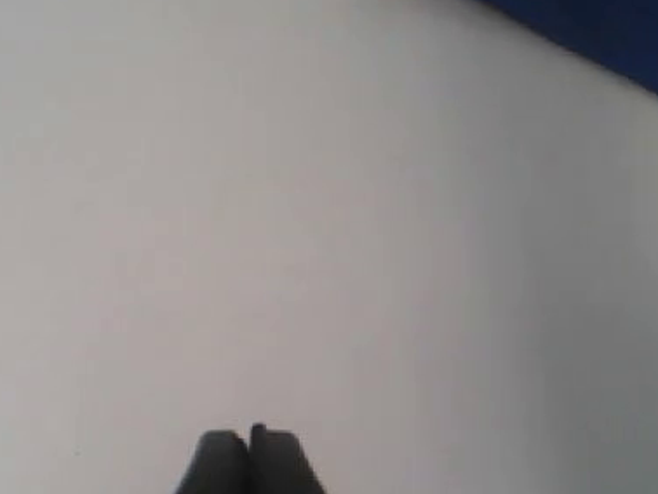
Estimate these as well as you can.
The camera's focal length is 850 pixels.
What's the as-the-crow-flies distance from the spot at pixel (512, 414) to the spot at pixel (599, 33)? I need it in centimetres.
From the spot at pixel (512, 414) to the spot at pixel (599, 33) it is 16.2 cm.
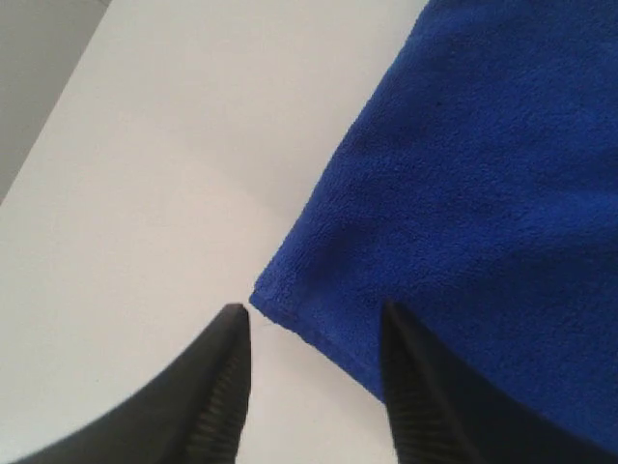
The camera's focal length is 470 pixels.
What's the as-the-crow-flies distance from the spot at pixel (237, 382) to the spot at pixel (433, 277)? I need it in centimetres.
From the spot at pixel (237, 382) to the spot at pixel (433, 277) it is 7.5 cm.
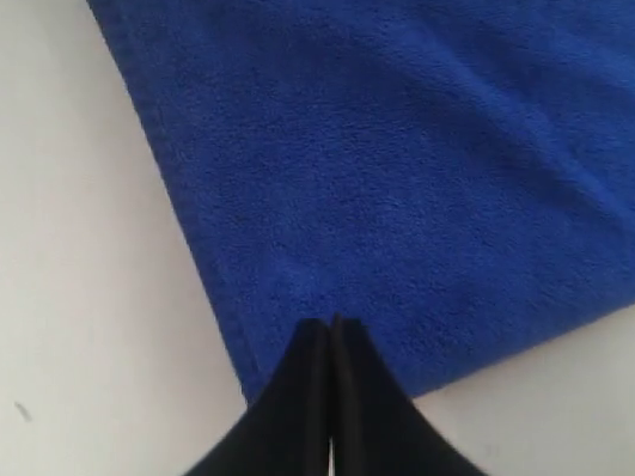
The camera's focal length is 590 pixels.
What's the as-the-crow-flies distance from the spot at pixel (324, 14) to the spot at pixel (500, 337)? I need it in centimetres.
From the spot at pixel (324, 14) to the spot at pixel (500, 337) it is 12.4 cm.
